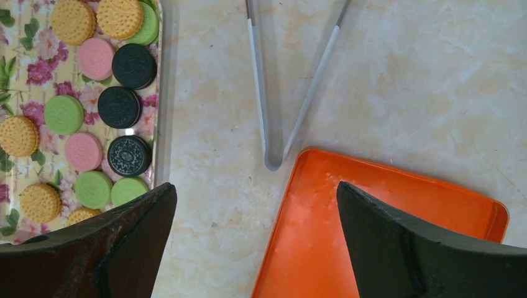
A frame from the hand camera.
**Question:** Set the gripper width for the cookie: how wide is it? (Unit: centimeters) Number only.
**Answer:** 4.8

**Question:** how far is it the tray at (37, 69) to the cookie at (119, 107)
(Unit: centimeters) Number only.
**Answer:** 11.9

